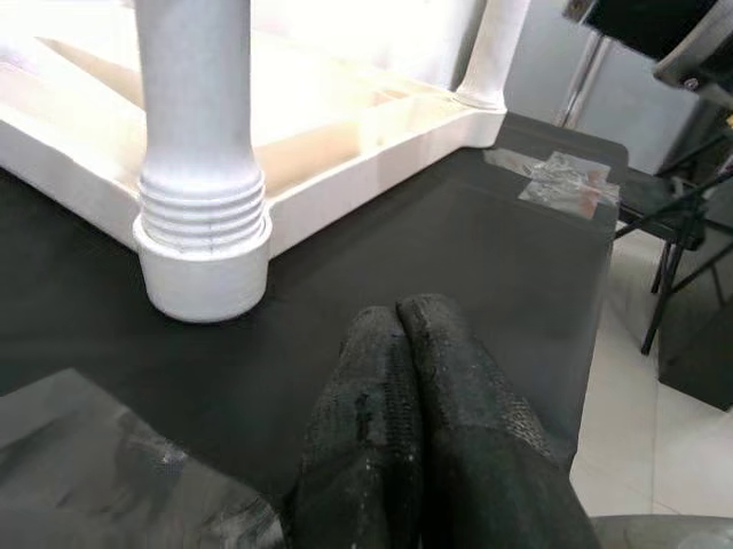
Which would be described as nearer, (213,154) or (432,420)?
(432,420)

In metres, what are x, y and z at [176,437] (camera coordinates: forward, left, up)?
(0.156, 0.065, -0.054)

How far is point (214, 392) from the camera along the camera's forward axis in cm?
17.3

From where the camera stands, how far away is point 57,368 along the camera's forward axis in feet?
0.551

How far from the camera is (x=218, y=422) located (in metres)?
0.164

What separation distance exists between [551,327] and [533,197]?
7.05 inches

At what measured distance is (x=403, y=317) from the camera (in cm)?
8.5

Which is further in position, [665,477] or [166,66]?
[665,477]

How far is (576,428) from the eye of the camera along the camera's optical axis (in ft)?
0.625

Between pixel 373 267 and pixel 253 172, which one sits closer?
pixel 253 172

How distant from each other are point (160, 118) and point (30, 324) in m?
0.097

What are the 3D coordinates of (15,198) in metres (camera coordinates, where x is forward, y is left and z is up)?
(0.245, 0.188, 0.041)

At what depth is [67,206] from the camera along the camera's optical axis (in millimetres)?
237

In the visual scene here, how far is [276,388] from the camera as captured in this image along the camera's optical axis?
0.180 metres

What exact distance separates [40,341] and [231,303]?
0.071 meters

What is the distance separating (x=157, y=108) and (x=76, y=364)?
0.097 meters

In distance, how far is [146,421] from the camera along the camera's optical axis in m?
0.158
